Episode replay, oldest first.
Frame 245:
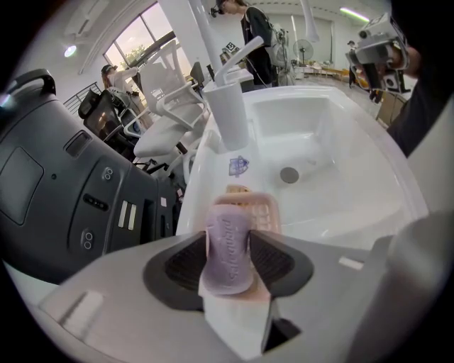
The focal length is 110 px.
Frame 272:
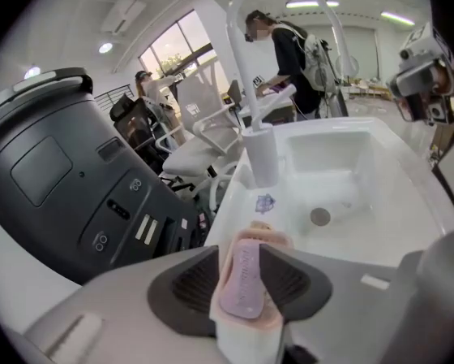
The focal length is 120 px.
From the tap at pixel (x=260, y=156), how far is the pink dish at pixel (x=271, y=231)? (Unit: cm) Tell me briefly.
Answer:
I get 12.3cm.
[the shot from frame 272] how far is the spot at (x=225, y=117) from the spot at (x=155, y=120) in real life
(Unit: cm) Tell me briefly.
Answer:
I'd say 125.8cm.
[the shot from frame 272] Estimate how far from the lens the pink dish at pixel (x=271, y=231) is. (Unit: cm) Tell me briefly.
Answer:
About 16.8cm.
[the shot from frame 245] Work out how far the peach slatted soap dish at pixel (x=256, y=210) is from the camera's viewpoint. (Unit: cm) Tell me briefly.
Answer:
It's roughly 13.2cm from the lens.
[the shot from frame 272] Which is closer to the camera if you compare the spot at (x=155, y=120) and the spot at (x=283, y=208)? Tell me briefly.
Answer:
Should be the spot at (x=283, y=208).
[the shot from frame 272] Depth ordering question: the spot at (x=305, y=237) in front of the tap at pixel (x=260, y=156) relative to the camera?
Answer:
No
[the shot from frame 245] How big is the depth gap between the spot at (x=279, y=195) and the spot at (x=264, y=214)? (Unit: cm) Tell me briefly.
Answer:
Around 15.7cm deeper.
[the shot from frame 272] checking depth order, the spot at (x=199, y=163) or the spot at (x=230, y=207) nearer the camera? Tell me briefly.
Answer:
The spot at (x=230, y=207) is closer to the camera.
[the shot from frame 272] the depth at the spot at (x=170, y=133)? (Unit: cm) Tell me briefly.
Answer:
Around 96.5cm.
